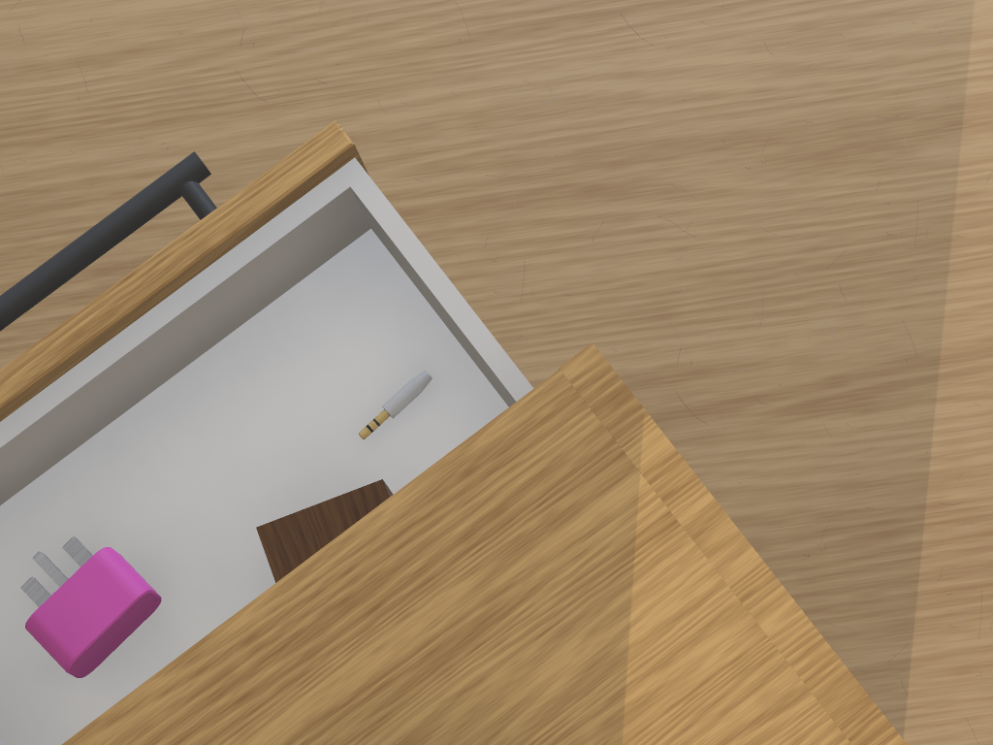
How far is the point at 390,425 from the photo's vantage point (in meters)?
1.24

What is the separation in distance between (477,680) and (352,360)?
0.17m

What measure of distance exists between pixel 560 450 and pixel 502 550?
41 millimetres

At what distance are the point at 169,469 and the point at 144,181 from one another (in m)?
0.38

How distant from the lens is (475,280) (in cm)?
156.3

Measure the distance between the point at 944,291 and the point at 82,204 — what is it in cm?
42.5

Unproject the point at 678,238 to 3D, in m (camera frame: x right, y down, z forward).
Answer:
(0.088, -0.065, 1.558)

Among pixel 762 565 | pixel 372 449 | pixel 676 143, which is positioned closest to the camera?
pixel 762 565

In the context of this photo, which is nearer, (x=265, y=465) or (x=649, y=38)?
(x=265, y=465)

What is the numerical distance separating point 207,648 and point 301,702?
0.128 feet

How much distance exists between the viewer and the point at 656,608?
111.8 centimetres

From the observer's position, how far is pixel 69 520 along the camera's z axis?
1239 mm

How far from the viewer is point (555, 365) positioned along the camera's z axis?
1550 millimetres

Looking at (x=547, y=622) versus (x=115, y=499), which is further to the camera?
(x=115, y=499)

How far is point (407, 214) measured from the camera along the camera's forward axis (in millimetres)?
1572

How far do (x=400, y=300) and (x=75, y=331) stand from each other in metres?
0.14

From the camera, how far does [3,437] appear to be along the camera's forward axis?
118.4 cm

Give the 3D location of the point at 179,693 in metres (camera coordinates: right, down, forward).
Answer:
(-0.111, 0.113, 1.126)

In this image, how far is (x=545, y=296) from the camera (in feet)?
5.11

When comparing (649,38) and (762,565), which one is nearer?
(762,565)

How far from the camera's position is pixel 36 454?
3.995 ft

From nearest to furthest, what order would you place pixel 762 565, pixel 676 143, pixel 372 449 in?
pixel 762 565
pixel 372 449
pixel 676 143

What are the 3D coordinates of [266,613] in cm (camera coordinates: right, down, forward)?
(-8.1, 8.5, 113.0)
